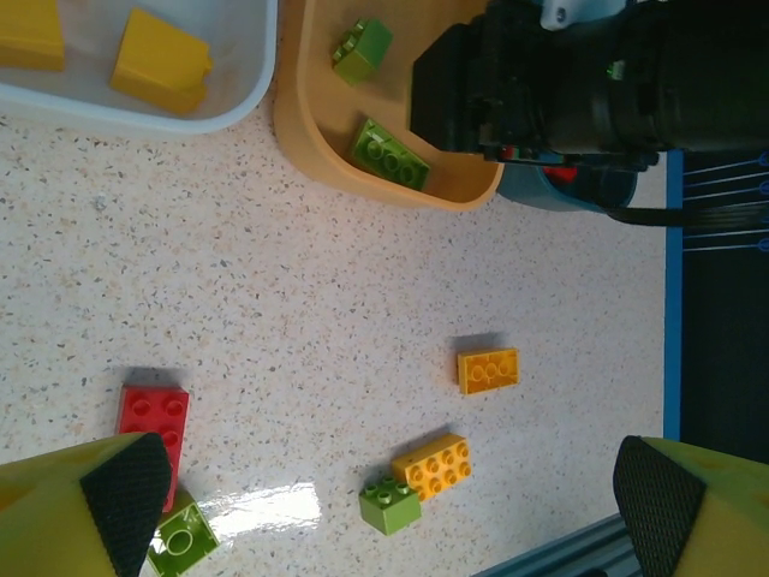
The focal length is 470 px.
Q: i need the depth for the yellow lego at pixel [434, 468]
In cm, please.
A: 35
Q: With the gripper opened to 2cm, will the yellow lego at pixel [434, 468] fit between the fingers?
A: nope
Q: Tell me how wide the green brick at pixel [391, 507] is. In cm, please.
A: 4
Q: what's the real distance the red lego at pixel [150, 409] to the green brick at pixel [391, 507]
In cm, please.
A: 17
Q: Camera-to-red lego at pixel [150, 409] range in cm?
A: 24
